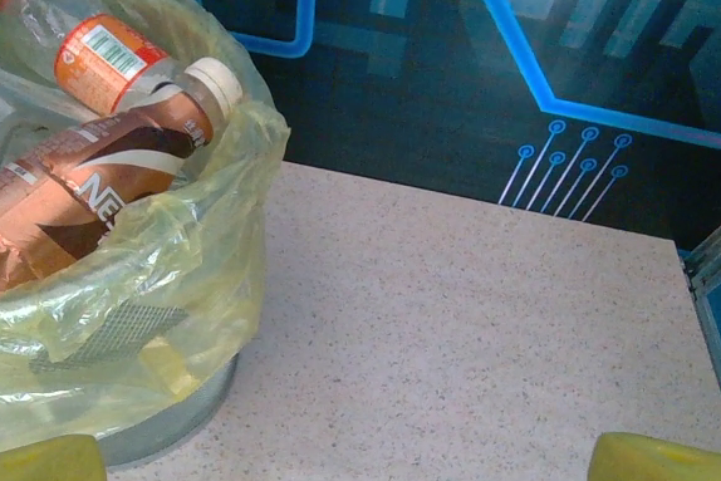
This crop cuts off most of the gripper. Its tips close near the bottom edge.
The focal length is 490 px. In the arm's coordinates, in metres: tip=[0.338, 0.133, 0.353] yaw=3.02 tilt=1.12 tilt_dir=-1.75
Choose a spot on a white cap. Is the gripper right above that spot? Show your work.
White cap: pixel (211, 70)
Spot straight below the gripper: below the picture
Offset right in the picture ≈ -0.061 m
Offset up in the picture ≈ 0.207 m
Picture right, in the arm's axes = (cos(yaw), sin(yaw)) = (cos(3.02), sin(3.02)) = (-0.993, 0.121)
Picture up, in the arm's axes = (-sin(yaw), cos(yaw)) = (-0.121, -0.993)
Move = offset right × picture right + offset up × picture up = -0.061 × (-0.993, 0.121) + 0.207 × (-0.121, -0.993) = (0.036, -0.213) m
Goal = tip + move = (0.338, 0.133) + (0.036, -0.213) = (0.374, -0.080) m
Distance to move = √(0.036² + (-0.213)²) = 0.216 m
Lined up (within 0.02 m)? 0.216 ≥ 0.02, so no
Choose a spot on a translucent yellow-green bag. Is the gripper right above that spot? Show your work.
Translucent yellow-green bag: pixel (88, 349)
Spot straight below the gripper: below the picture
Offset right in the picture ≈ -0.100 m
Offset up in the picture ≈ 0.077 m
Picture right, in the arm's axes = (cos(yaw), sin(yaw)) = (cos(3.02), sin(3.02)) = (-0.993, 0.121)
Picture up, in the arm's axes = (-sin(yaw), cos(yaw)) = (-0.121, -0.993)
Move = offset right × picture right + offset up × picture up = -0.100 × (-0.993, 0.121) + 0.077 × (-0.121, -0.993) = (0.090, -0.089) m
Goal = tip + move = (0.338, 0.133) + (0.090, -0.089) = (0.428, 0.044) m
Distance to move = √(0.090² + (-0.089)²) = 0.127 m
Lined up (within 0.02 m)? 0.127 ≥ 0.02, so no
